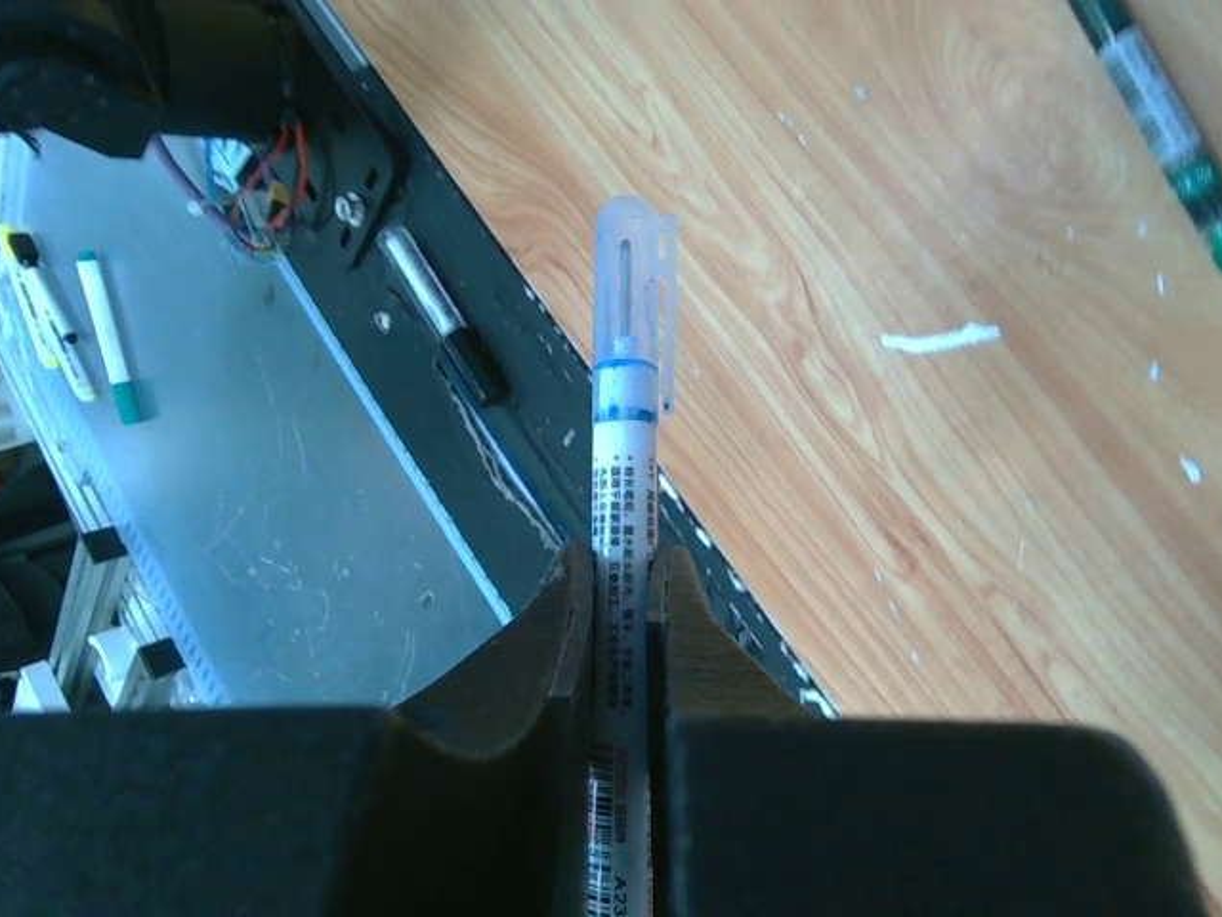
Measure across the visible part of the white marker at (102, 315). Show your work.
Physical span: about 12.4 cm
Endpoints: (84, 252), (133, 425)
Span in the image = sqrt((133 - 84)^2 + (425 - 252)^2) = 180 px
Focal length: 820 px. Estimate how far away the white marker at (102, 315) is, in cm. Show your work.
Distance = focal length * physical span / span in the image = 820 * 12.4 / 180 = 56.5 cm
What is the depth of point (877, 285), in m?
0.242
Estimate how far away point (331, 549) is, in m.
0.465
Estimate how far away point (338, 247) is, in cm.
38.9
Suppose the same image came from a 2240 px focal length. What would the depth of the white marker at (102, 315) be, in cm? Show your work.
Distance = focal length * physical span / span in the image = 2240 * 12.4 / 180 = 154.3 cm
